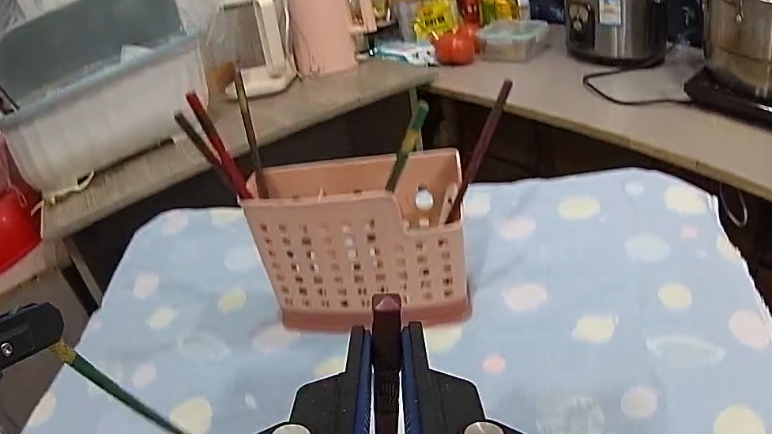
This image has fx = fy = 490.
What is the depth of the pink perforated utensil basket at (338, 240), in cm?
43.0
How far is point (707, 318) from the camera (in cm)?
37.0
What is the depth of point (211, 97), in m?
1.058
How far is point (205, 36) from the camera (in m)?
1.030
